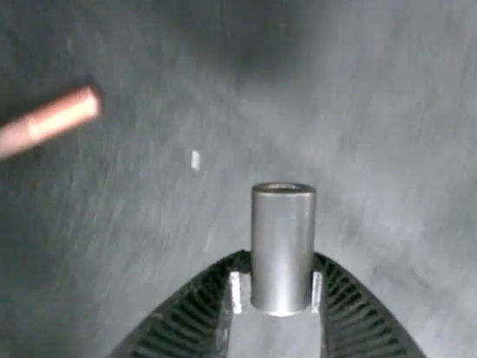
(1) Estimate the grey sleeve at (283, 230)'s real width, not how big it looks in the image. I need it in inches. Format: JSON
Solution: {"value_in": 0.8}
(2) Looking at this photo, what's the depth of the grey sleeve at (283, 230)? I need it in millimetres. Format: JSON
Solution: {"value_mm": 120}
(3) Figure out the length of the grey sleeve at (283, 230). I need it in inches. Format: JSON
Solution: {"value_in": 1.6}
